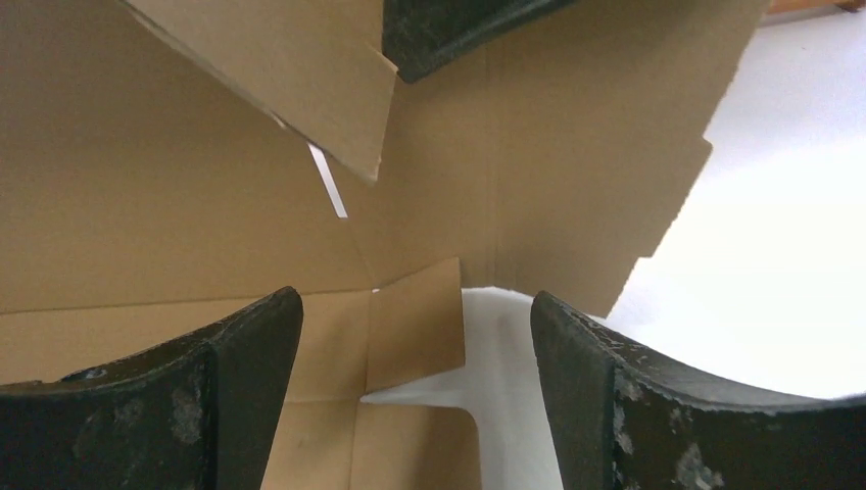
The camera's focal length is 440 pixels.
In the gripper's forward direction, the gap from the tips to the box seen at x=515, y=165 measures 33mm.
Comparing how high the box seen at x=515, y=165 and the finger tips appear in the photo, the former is higher.
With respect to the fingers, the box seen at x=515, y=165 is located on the right.
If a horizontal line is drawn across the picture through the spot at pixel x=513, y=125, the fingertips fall below it.
